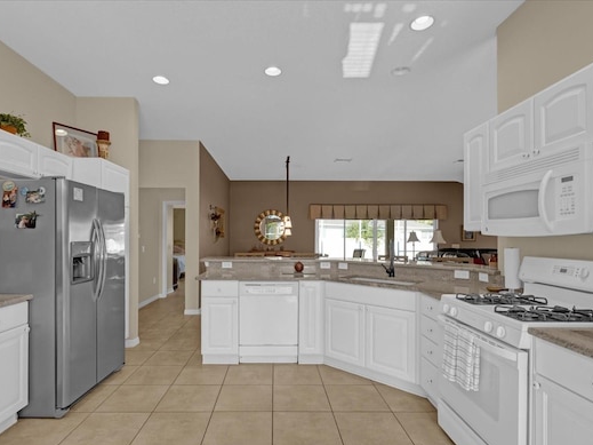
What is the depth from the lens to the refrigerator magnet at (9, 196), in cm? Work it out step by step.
Opposite edges: (10, 181), (9, 208)
Real span across the line of sight ≈ 19.2 cm
Apparent span = √((10 − 9)² + (208 − 181)²) = 27 px
Focal length ≈ 340 px
Depth = focal length × real span / apparent span = 340 × 19.2 / 27 = 241.8 cm
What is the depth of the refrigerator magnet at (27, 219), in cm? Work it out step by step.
Opposite edges: (14, 219), (37, 219)
Real span across the line of sight ≈ 15.8 cm
Apparent span = 37 − 14 = 23 px
Depth = focal length × real span / apparent span = 340 × 15.8 / 23 = 233.6 cm
